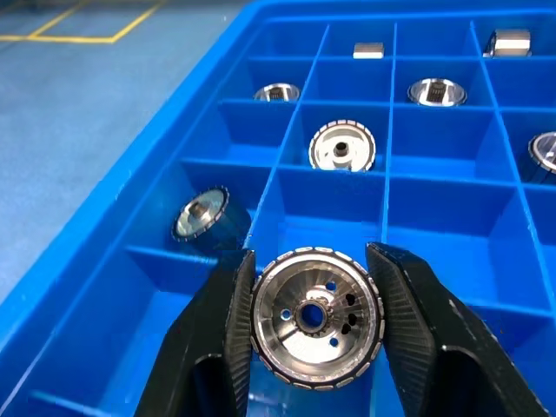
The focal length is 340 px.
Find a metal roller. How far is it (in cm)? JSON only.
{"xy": [317, 312], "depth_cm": 10.2}
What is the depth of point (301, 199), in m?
0.182
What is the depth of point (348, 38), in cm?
27.6
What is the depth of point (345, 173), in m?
0.165
